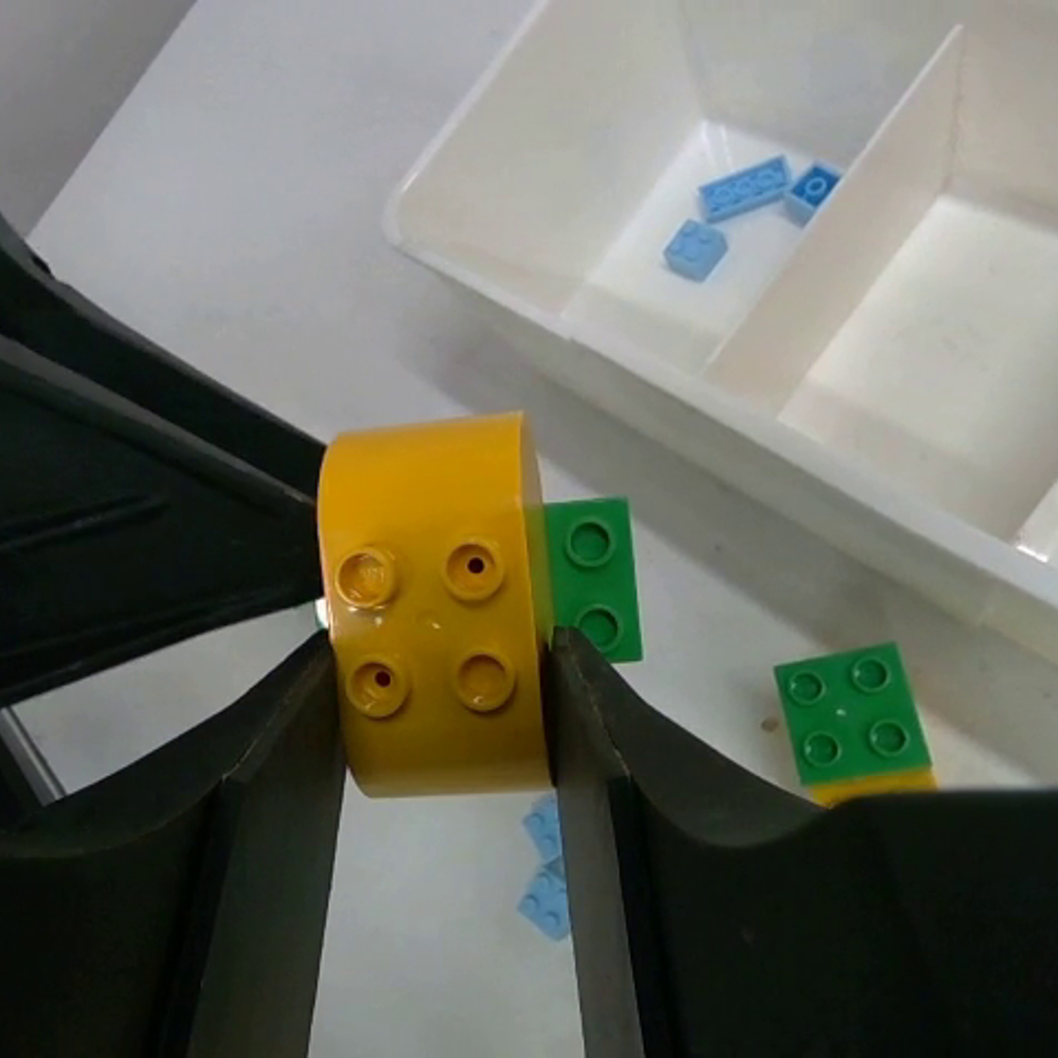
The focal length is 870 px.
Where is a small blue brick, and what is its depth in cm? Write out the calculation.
Location: (759, 186)
Edges: (704, 207), (788, 174)
Apparent span = √((788 - 704)² + (207 - 174)²) = 90 px
Physical span ≈ 3.1 cm
Distance = focal length × physical span / apparent span = 870 × 3.1 / 90 = 30.0 cm
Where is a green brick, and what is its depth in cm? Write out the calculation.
Location: (847, 704)
Edges: (788, 731), (912, 702)
Apparent span = √((912 - 788)² + (731 - 702)²) = 127 px
Physical span ≈ 3.1 cm
Distance = focal length × physical span / apparent span = 870 × 3.1 / 127 = 21.2 cm
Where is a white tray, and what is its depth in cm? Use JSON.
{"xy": [935, 373], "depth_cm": 26.8}
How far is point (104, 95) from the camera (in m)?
0.598
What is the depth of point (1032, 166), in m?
0.256
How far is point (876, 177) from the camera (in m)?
0.242
